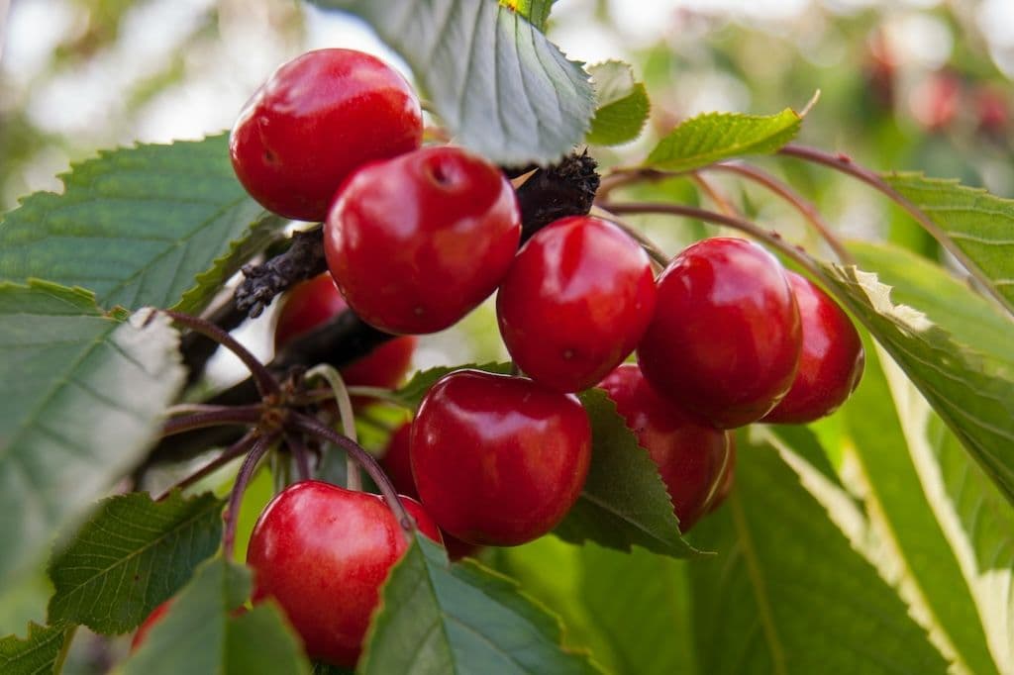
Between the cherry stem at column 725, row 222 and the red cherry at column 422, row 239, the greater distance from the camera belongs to the cherry stem.
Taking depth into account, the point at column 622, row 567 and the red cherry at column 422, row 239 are 4 inches apart.
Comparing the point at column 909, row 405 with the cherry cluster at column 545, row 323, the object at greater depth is the point at column 909, row 405.
